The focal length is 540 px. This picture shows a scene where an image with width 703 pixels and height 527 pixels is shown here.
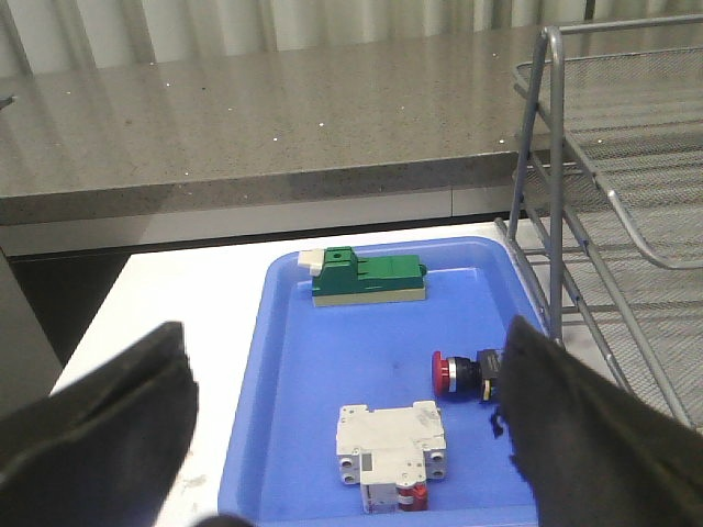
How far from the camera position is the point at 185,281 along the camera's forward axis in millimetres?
638

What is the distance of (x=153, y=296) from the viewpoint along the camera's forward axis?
24.31 inches

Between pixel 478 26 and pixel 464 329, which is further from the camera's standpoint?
pixel 478 26

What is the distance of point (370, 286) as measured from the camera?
0.553m

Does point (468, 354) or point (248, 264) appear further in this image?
point (248, 264)

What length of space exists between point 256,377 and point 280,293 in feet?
0.419

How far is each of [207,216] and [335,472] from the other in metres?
0.387

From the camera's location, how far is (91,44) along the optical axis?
119.7 cm

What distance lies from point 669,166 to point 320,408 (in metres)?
0.344

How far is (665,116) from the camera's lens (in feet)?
1.672

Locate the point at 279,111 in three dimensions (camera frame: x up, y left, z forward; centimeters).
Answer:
(20.0, 11.4, 84.2)

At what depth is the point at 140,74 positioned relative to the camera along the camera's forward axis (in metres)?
1.136

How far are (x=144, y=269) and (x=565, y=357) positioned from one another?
0.647m

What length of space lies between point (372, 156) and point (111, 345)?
35.9 centimetres

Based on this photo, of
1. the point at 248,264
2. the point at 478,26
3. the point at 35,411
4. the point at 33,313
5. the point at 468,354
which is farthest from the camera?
the point at 478,26

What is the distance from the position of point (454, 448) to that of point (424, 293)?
178 millimetres

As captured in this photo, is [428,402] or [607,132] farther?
[607,132]

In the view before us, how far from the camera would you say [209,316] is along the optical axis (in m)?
0.577

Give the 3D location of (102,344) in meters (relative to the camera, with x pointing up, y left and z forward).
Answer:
(-0.108, 0.257, 0.558)

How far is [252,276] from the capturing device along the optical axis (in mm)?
633

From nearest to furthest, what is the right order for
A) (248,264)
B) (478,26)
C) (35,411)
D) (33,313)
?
(35,411) < (248,264) < (33,313) < (478,26)

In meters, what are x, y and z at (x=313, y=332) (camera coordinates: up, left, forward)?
(-0.093, 0.039, 0.537)

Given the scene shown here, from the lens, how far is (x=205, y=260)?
671 millimetres
